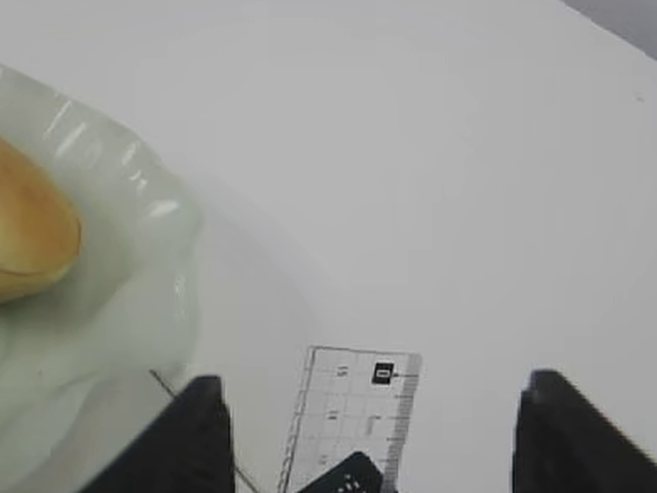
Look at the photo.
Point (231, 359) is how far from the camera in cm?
I'd say 35.3 centimetres.
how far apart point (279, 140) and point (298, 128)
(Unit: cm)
~2.1 centimetres
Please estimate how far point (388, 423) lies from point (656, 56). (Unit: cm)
About 77.3 centimetres apart.
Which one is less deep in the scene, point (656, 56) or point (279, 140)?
Pretty sure it's point (279, 140).
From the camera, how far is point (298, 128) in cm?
50.6 centimetres or so.
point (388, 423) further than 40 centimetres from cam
no
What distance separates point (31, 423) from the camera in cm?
It's roughly 27.0 centimetres from the lens.
